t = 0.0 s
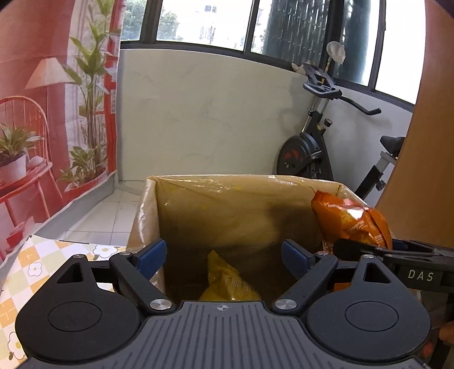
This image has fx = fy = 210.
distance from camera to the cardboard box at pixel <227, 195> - 24.4 centimeters.
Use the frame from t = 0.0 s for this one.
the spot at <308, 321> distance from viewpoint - 4.9 centimeters.
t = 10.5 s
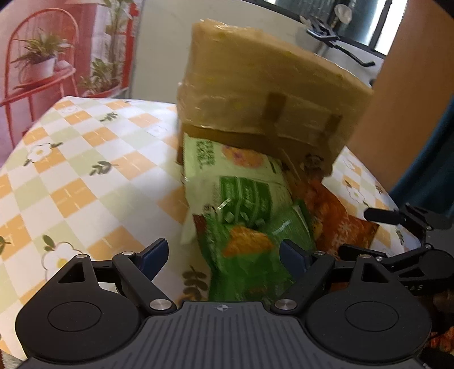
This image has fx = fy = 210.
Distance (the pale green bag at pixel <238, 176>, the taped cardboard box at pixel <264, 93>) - 10.4 centimeters.
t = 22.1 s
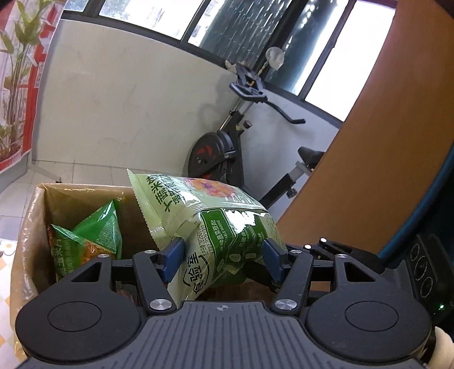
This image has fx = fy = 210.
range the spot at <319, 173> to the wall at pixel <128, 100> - 117.9 centimeters.
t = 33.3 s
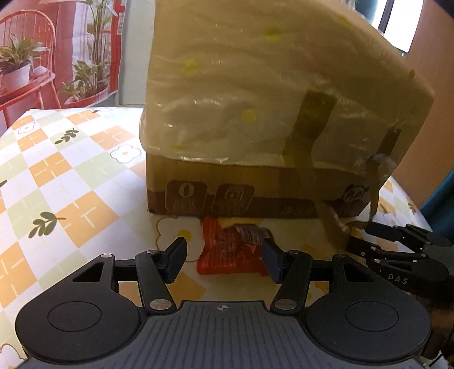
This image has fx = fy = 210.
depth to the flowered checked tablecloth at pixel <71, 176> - 20.5 centimeters.
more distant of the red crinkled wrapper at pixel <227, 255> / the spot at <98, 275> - The red crinkled wrapper at pixel <227, 255>.
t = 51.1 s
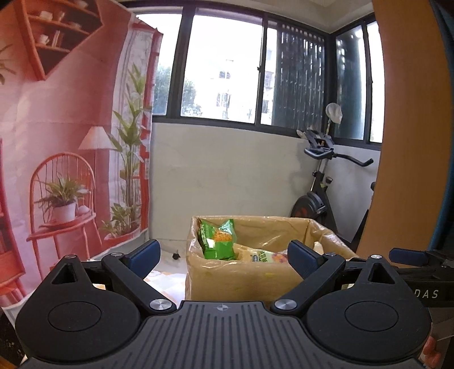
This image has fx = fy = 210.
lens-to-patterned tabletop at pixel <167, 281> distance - 54.9 centimeters.
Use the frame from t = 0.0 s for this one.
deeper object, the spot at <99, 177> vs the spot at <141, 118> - The spot at <141, 118>.
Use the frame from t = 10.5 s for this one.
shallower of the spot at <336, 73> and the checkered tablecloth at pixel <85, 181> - The spot at <336, 73>.
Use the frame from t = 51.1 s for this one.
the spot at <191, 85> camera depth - 162.3 centimeters.
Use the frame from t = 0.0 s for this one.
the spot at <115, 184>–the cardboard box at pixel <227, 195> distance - 124.0 centimeters.
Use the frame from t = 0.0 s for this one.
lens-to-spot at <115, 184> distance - 125.8 centimeters.
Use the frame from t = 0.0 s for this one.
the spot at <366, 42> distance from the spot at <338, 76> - 39.1 centimeters.
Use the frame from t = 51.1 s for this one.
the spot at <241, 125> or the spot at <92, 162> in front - The spot at <92, 162>.
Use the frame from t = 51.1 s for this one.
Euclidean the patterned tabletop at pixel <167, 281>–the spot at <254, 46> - 194.7 centimeters.
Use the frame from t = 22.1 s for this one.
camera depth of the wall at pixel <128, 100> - 114.2 centimeters.
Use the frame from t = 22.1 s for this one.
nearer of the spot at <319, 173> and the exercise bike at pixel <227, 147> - The spot at <319, 173>.
